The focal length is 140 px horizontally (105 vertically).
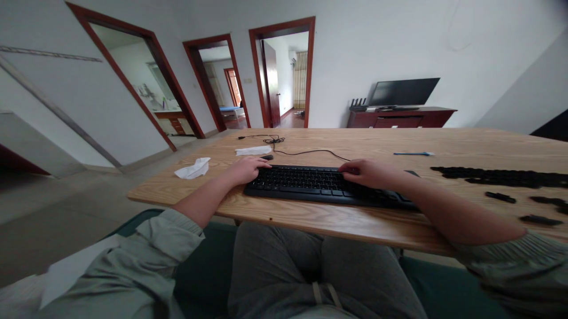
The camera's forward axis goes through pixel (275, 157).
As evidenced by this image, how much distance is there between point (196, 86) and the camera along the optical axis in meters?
2.452

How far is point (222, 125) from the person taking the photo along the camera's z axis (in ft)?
10.575

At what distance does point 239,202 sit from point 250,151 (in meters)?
0.295

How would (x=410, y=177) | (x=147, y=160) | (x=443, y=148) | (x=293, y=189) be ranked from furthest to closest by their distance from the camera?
1. (x=147, y=160)
2. (x=443, y=148)
3. (x=293, y=189)
4. (x=410, y=177)

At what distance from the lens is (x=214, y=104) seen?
112.19 inches

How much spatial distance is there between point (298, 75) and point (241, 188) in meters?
6.388

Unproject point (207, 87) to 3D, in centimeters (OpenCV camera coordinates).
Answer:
(-132.8, -182.4, 267.9)

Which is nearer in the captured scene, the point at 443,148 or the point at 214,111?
the point at 443,148

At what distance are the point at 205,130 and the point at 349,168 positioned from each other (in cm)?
322.1

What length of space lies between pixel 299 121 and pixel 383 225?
15.135 feet

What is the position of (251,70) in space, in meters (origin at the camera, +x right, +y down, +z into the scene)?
(-0.384, -1.862, 2.204)

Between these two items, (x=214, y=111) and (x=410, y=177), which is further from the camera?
(x=214, y=111)

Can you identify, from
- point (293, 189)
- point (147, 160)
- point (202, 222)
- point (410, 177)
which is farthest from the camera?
point (147, 160)

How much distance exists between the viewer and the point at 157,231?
20.6 centimetres

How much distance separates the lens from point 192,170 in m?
0.455

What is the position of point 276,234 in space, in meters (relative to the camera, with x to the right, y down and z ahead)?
(0.004, 0.345, 0.465)

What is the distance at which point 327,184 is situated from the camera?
0.339 metres

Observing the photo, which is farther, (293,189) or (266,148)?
(266,148)

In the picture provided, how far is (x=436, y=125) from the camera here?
1885 millimetres

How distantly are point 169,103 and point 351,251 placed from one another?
4216 mm

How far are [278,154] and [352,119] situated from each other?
210.0 cm

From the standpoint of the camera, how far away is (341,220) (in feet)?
0.858

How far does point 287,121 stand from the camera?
17.015 ft
